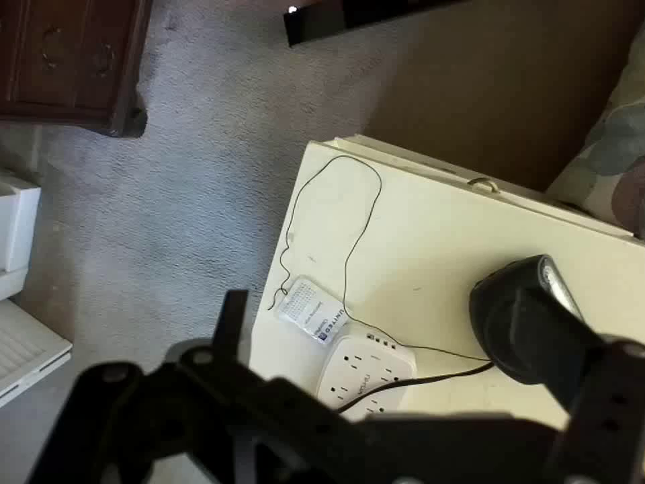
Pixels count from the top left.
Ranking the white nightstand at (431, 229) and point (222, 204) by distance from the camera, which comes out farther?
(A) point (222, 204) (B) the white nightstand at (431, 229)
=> A
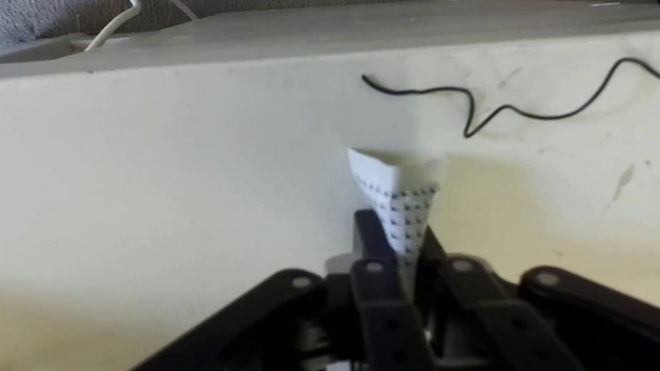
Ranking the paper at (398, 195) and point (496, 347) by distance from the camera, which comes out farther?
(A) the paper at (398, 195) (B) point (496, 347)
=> A
